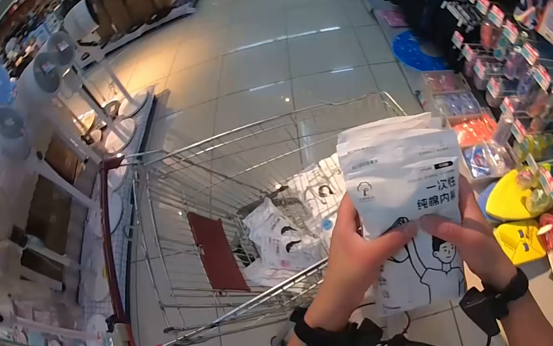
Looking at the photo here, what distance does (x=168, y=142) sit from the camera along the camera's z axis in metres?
2.056

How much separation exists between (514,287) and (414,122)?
0.231m

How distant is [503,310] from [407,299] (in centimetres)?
12.1

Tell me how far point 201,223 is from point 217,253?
11.7 cm

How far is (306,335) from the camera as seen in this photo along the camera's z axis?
298mm

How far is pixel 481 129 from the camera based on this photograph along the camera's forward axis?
1339 millimetres

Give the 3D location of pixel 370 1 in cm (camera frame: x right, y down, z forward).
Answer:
(70.8, -153.7, 225.2)

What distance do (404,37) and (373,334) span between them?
222.4cm

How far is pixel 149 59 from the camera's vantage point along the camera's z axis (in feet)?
9.048

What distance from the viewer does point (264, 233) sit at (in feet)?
3.345

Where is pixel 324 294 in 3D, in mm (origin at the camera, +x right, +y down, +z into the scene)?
(47, 129, 299)

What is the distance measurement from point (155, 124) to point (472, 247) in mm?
2334

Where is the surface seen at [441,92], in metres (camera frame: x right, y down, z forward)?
(0.920, -0.498, 1.501)

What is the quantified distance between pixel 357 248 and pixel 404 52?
6.564 ft

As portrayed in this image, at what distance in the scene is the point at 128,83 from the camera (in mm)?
2741

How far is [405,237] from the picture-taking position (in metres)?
0.284

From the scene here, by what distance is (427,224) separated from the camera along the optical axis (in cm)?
28.7

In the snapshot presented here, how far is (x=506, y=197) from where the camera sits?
1037mm
